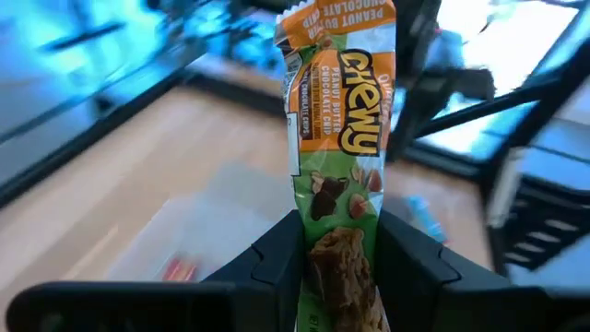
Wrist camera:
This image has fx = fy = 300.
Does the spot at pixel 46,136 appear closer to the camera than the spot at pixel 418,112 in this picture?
no

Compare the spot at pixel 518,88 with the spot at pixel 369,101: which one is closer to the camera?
the spot at pixel 369,101

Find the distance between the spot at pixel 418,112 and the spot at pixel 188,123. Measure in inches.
about 19.1 inches

